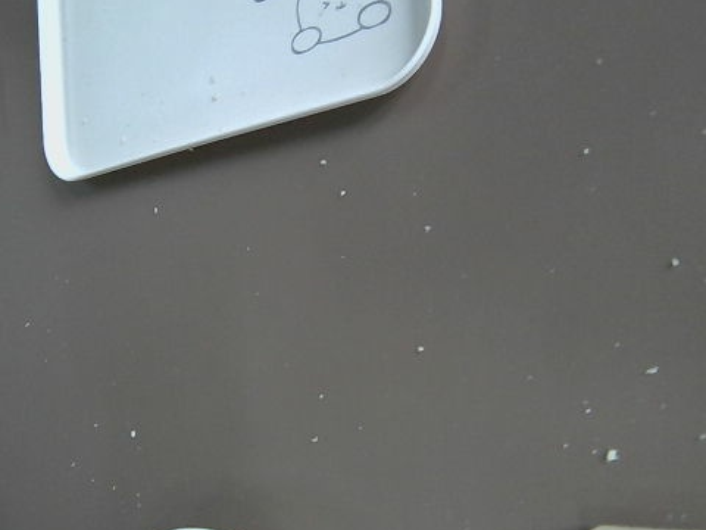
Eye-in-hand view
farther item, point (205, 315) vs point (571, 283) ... Point (205, 315).
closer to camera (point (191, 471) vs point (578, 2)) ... Point (578, 2).
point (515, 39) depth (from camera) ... 29.2 cm.
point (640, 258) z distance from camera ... 26.4 cm.
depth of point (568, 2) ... 28.0 cm.
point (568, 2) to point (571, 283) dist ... 11.2 cm.
